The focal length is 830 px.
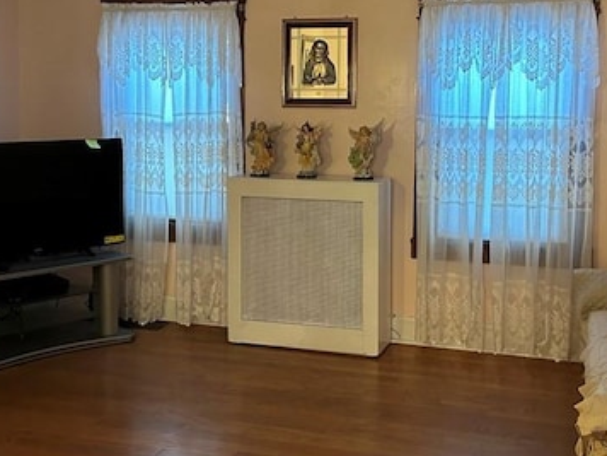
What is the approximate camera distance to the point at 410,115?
16.0 ft

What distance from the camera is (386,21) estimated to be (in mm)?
4834

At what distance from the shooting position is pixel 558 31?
4453mm

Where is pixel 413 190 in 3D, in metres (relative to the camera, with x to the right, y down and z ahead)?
(0.66, -0.23, 4.94)

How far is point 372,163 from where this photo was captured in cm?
492

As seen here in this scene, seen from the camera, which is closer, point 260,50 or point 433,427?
point 433,427

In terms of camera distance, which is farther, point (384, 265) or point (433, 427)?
point (384, 265)

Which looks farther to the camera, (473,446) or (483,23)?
(483,23)

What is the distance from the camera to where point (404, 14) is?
479cm

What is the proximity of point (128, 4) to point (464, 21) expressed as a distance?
7.10ft

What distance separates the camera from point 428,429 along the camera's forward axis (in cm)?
382

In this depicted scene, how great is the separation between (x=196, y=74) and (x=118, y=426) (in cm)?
229

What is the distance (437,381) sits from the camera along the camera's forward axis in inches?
174

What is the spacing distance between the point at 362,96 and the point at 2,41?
2438 millimetres

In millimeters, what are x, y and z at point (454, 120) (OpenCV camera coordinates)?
(874, -622, 4731)

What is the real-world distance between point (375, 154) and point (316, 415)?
170 cm

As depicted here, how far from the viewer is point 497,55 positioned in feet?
15.0

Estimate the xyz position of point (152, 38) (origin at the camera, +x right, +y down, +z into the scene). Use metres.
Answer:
(-0.96, -1.20, 5.24)

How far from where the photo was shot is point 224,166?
5.23 metres

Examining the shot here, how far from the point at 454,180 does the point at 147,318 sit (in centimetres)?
222

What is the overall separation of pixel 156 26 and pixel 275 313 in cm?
196
